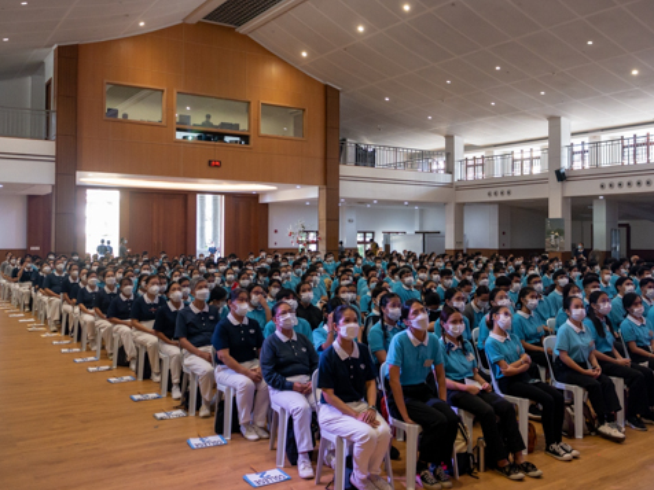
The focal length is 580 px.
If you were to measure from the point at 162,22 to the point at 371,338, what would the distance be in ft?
53.7

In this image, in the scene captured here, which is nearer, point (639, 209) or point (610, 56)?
point (610, 56)

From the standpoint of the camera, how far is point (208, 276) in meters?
8.60

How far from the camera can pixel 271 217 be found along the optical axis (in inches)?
1024

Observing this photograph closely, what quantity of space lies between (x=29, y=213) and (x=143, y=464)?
67.3ft

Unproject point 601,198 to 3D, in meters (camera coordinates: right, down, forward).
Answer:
(9.87, -1.68, 20.26)

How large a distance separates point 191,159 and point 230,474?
16.1 metres

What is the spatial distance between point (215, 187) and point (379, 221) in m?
9.73

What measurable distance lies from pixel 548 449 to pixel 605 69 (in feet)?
47.7

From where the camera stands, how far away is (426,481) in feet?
13.8

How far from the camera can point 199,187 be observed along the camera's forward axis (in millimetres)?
23221

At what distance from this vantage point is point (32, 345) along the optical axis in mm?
9934

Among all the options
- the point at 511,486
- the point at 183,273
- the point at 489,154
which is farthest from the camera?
the point at 489,154

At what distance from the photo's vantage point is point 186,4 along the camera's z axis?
17.0 m

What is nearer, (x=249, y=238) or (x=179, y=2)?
(x=179, y=2)

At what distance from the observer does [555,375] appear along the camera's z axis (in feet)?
17.6

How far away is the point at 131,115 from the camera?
18.6 metres

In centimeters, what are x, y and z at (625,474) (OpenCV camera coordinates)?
(228, 175, 432)

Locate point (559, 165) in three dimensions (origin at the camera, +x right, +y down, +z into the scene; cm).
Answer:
(838, -287, 2030)

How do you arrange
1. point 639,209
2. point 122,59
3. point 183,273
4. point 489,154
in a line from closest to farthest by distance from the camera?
1. point 183,273
2. point 122,59
3. point 639,209
4. point 489,154

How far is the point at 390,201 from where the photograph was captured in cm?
2478

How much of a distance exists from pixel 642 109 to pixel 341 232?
13.6 metres

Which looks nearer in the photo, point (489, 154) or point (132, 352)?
point (132, 352)
